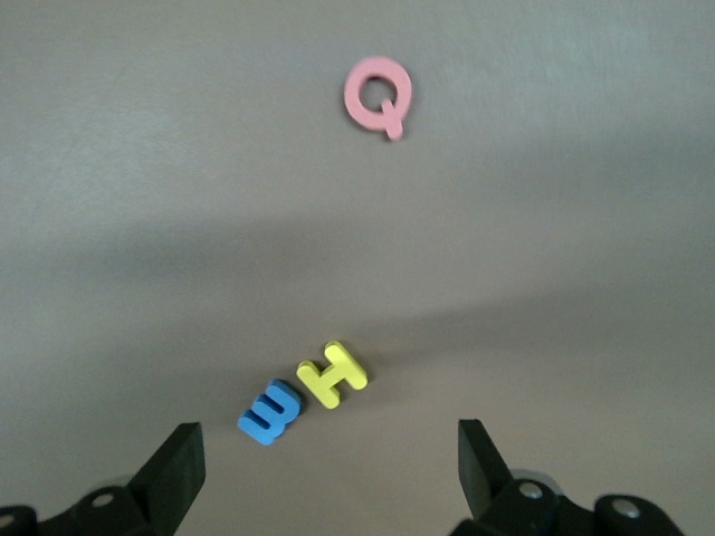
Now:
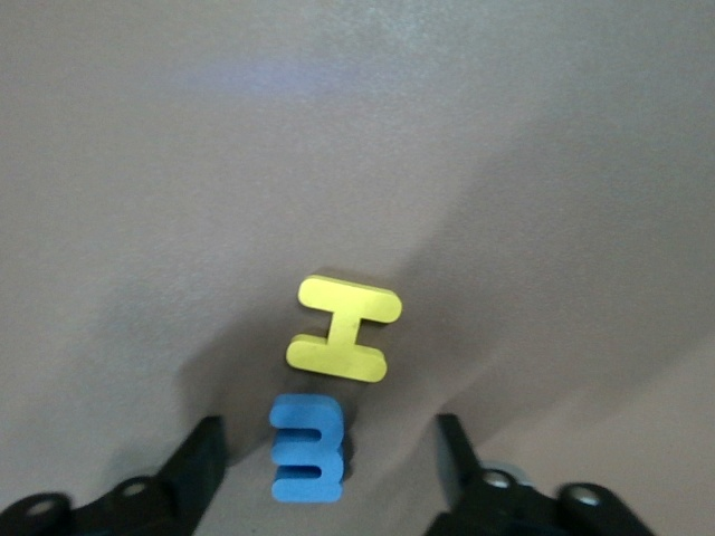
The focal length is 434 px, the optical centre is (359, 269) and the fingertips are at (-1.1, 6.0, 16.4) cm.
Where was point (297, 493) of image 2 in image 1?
[250, 429]
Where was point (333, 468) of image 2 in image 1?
[277, 430]
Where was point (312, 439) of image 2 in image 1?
[277, 410]
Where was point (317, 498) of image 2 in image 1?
[257, 438]
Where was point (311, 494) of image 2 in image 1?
[256, 434]
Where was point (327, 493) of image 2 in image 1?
[264, 439]
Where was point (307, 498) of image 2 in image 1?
[252, 435]
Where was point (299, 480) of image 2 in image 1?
[256, 425]
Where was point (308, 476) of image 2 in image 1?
[262, 426]
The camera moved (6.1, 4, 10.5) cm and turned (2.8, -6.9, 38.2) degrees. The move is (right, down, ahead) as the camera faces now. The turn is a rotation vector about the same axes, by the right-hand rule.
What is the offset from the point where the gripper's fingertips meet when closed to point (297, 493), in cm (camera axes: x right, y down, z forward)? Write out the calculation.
Match in image 1: (250, 429)
Lens distortion: small
With the camera's turn undone = (250, 429) rotated by (-2.8, 6.9, -38.2) degrees = (428, 468)
Parallax in x = 428 − 297 = 131 px
Pixels from centre = 428 − 359 = 69 px
Depth = (focal length × move right − pixels from centre × move ahead) / parallax = (434 × 6.1 − 69 × 10.5) / 131 = (2647.4 − 724.5) / 131 = 1922.9 / 131 = 14.7 cm
Right of the camera = (x − centre x) × depth / focal length = (297 − 359) × 14.7 / 434 = -2.1 cm
Down from the camera = (y − centre y) × depth / focal length = (493 − 269) × 14.7 / 434 = 7.6 cm
From the fingertips = (right, down, depth) − fingertips = (-2.1, 7.6, 14.7) − (-1.1, 6.0, 16.4) = (-1.0, 1.6, -1.7) cm
Would the fingertips close on that exact spot? maybe
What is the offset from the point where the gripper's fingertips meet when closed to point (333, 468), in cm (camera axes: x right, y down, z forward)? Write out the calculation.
Match in image 1: (277, 430)
Lens distortion: small
With the camera's turn undone = (277, 430) rotated by (-2.8, 6.9, -38.2) degrees = (451, 453)
Parallax in x = 451 − 333 = 118 px
Pixels from centre = 451 − 359 = 92 px
Depth = (focal length × move right − pixels from centre × move ahead) / parallax = (434 × 6.1 − 92 × 10.5) / 118 = (2647.4 − 966) / 118 = 1681.4 / 118 = 14.2 cm
Right of the camera = (x − centre x) × depth / focal length = (333 − 359) × 14.2 / 434 = -0.9 cm
Down from the camera = (y − centre y) × depth / focal length = (468 − 269) × 14.2 / 434 = 6.5 cm
From the fingertips = (right, down, depth) − fingertips = (-0.9, 6.5, 14.2) − (-1.1, 6.0, 16.4) = (0.2, 0.5, -2.2) cm
Would the fingertips close on that exact spot? yes
